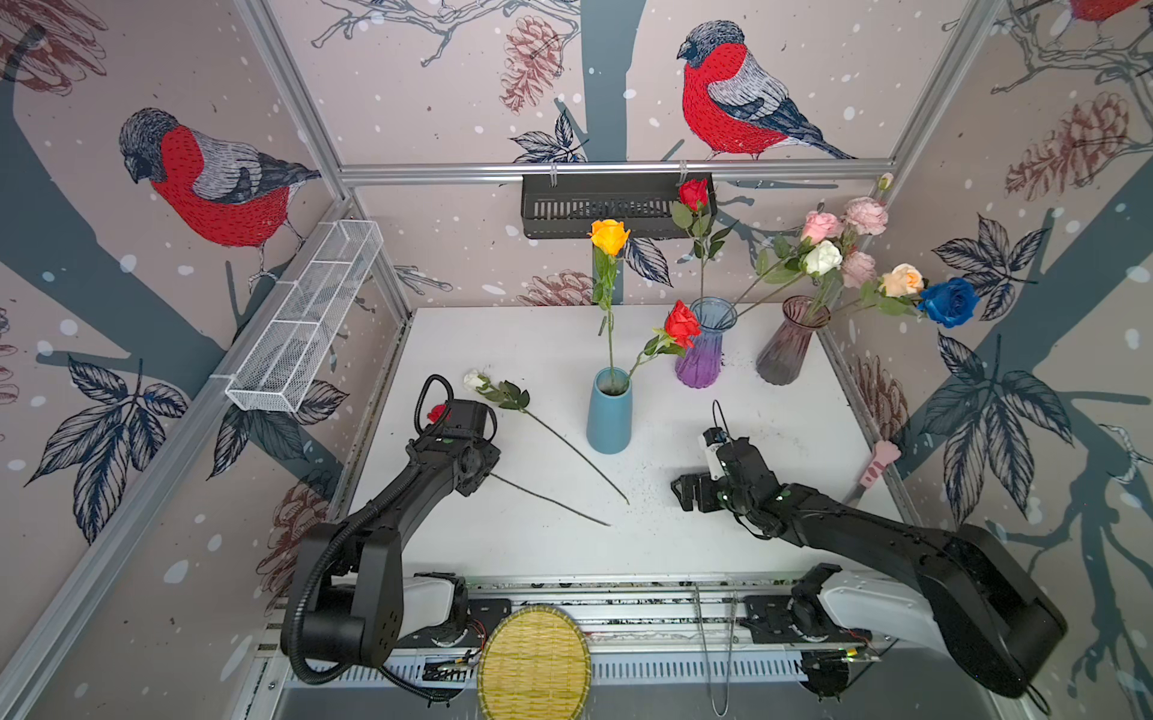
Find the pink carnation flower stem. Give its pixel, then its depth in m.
(858, 269), 0.863 m
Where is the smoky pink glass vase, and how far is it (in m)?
(781, 356), 1.014 m
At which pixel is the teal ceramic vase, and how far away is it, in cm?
(609, 416), 85.3 cm
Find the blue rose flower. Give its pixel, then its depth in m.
(950, 303), 0.642 m
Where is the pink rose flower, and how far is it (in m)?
(818, 227), 0.775 m
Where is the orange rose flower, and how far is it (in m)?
(607, 236), 0.733 m
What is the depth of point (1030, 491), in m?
0.664
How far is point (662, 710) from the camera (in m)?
0.669
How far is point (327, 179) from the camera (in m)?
0.949
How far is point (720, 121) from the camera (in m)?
0.919
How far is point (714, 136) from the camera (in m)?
0.944
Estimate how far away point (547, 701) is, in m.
0.668
